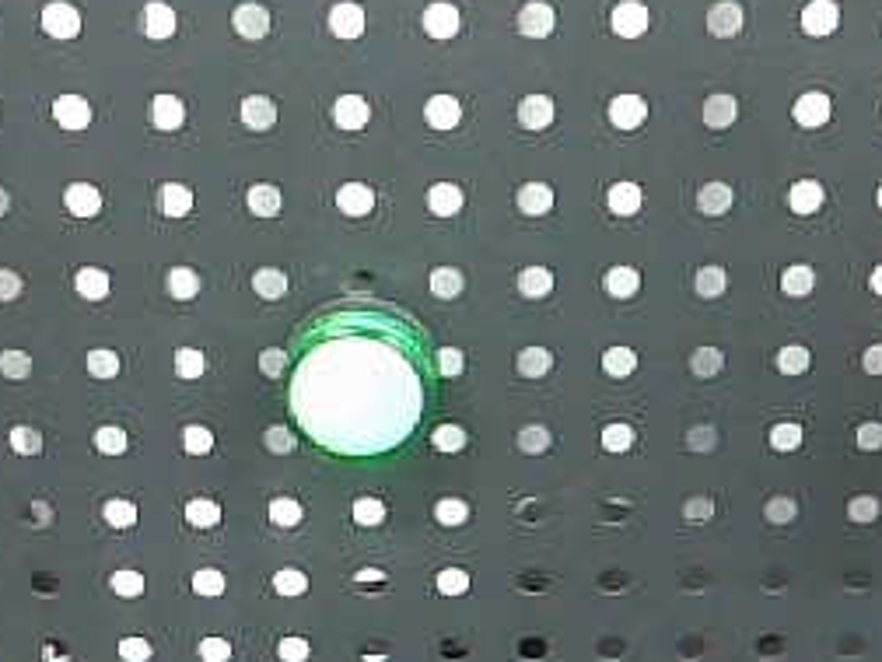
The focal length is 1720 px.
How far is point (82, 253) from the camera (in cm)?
30.4
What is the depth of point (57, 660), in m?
0.343
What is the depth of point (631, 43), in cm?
29.0
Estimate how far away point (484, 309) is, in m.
0.312
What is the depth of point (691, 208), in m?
0.302
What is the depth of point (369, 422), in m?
0.306
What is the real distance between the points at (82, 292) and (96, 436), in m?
0.029
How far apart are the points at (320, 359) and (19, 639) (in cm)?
9.2
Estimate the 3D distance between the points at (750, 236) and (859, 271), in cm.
2.1
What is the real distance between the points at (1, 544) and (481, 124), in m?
0.124
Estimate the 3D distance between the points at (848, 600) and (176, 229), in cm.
14.7
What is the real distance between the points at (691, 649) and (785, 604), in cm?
2.1
